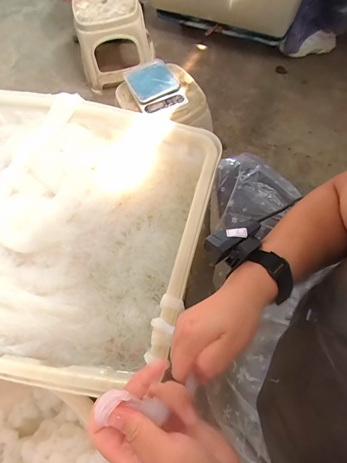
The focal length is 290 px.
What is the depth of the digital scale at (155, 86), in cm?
85.4
